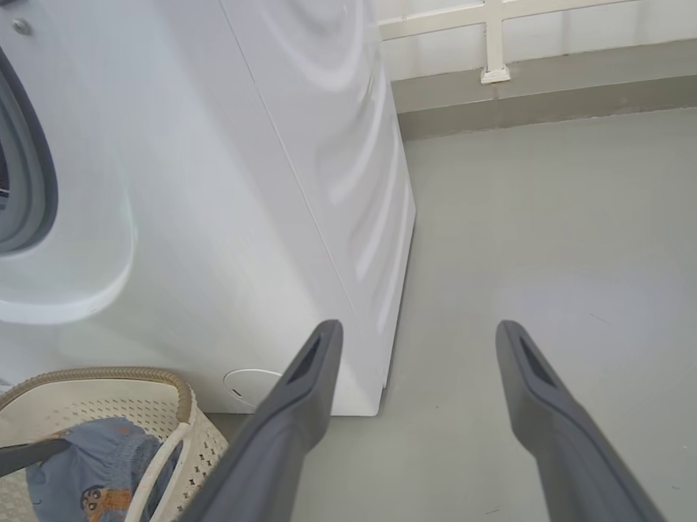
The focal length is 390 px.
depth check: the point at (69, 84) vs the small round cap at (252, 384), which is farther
The small round cap at (252, 384)

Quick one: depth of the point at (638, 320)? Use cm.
42 centimeters

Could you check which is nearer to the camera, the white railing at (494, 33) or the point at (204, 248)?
The point at (204, 248)

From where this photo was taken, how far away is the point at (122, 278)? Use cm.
34 centimeters

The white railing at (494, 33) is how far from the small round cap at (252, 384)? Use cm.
84 centimeters

